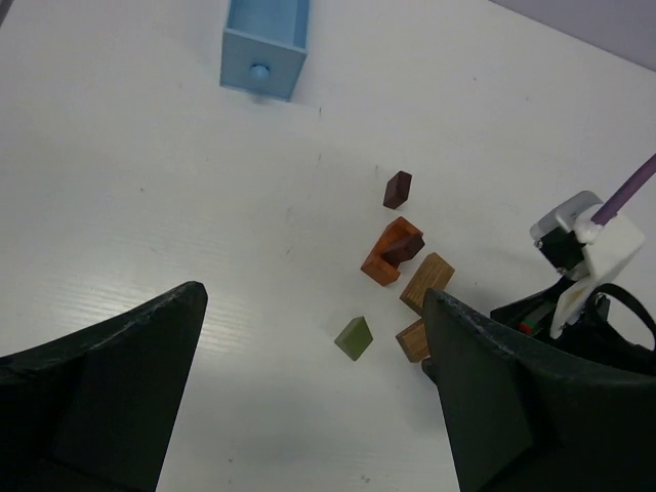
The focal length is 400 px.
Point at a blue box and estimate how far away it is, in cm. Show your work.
Position in the image: (268, 62)
Opposite edges: (223, 46), (306, 50)
Span in the image = √((306 − 223)² + (50 − 46)²) = 83 px
Physical span ≈ 7.2 cm
Depth = focal length × physical span ÷ span in the image = 400 × 7.2 ÷ 83 = 34.7 cm
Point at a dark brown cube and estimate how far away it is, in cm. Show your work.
Position in the image: (397, 192)
Opposite edges: (393, 208), (401, 172)
Span in the image = √((401 − 393)² + (208 − 172)²) = 37 px
Physical span ≈ 3.7 cm
Depth = focal length × physical span ÷ span in the image = 400 × 3.7 ÷ 37 = 40.0 cm
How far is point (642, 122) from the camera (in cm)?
59.4
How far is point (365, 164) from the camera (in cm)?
43.0
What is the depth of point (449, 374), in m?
0.116
